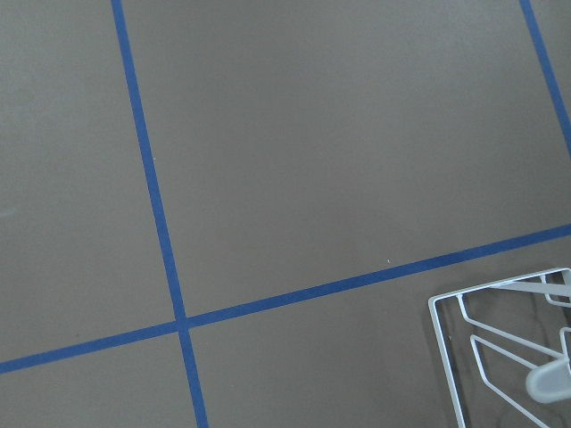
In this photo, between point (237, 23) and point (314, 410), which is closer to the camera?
point (314, 410)

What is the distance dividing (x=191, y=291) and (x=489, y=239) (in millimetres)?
289

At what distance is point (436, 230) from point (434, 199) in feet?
0.10

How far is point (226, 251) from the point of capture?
1.314 ft

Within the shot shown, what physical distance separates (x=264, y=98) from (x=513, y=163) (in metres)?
0.25

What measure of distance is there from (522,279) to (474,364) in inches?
3.58

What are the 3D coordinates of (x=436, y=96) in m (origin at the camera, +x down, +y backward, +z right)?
(-0.118, -0.411, 0.150)

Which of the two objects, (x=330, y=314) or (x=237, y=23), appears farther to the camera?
(x=237, y=23)

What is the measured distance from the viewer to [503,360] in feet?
1.25

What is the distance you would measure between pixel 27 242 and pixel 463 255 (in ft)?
1.39

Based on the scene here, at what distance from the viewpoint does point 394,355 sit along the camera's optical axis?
38.5 cm

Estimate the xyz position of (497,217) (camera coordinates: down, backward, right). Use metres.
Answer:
(0.001, -0.396, 0.203)

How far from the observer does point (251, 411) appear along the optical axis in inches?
15.13

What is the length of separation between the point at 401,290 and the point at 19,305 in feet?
1.21

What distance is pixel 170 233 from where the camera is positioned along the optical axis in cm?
40.5

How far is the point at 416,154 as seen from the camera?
40.5cm

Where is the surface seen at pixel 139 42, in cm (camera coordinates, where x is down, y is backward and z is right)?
(-17.9, -42.6, -15.0)

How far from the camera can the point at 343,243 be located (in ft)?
1.30

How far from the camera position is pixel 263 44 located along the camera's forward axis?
0.42 metres

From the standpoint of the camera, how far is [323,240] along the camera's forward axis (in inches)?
15.70
